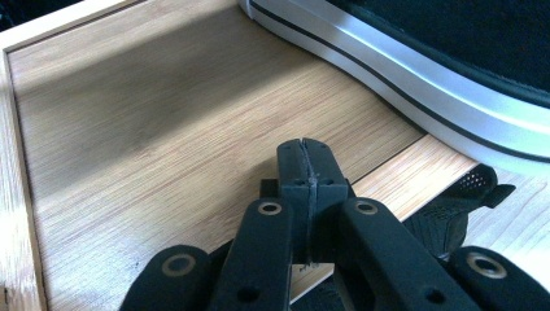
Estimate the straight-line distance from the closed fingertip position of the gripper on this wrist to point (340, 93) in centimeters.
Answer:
4.9

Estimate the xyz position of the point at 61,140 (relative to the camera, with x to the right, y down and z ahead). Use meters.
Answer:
(-0.101, -0.007, 0.132)

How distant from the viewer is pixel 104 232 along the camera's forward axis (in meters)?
0.107

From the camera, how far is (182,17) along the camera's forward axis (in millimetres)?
179

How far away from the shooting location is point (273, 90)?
14.1 centimetres

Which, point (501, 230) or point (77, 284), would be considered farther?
point (501, 230)

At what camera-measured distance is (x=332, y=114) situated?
0.130m

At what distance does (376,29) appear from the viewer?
0.391ft

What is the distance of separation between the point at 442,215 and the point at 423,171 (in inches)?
3.64

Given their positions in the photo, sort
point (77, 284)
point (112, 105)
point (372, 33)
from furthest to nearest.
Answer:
point (112, 105) → point (372, 33) → point (77, 284)

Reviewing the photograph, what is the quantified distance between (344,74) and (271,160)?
62mm

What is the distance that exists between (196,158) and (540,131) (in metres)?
0.129

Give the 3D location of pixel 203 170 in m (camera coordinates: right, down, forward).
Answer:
(-0.030, 0.006, 0.119)

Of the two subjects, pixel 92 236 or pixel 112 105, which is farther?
pixel 112 105

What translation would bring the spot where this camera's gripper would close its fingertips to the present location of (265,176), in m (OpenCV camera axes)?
(-0.014, 0.001, 0.002)

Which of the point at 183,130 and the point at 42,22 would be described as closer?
the point at 183,130

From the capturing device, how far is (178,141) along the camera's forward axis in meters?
0.128

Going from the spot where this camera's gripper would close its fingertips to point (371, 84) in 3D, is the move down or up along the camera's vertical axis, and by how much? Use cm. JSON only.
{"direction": "up", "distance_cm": 4.1}

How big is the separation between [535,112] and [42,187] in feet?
0.632

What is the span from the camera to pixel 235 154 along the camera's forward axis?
12.2cm

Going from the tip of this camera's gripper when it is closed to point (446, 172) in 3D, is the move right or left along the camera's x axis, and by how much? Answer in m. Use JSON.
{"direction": "right", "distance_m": 0.058}

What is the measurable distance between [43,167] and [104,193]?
0.115ft

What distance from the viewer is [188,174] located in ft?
0.389

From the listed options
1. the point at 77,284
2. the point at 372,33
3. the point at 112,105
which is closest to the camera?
the point at 77,284

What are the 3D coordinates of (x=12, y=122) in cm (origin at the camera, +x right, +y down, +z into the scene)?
(-12.7, -1.6, 13.5)

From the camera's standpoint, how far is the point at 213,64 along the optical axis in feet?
0.504

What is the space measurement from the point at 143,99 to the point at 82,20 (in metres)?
0.089
